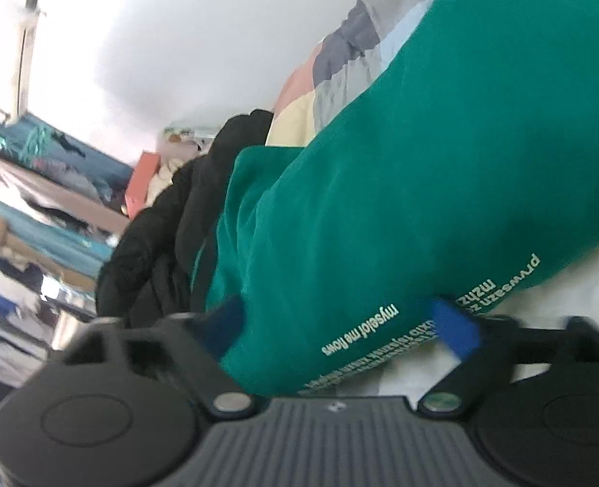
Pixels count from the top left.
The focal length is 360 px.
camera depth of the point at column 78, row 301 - 1.5 m
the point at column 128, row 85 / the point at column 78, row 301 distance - 1.2 m
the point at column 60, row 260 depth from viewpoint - 1.4 m
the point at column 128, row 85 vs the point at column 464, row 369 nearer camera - the point at column 464, row 369
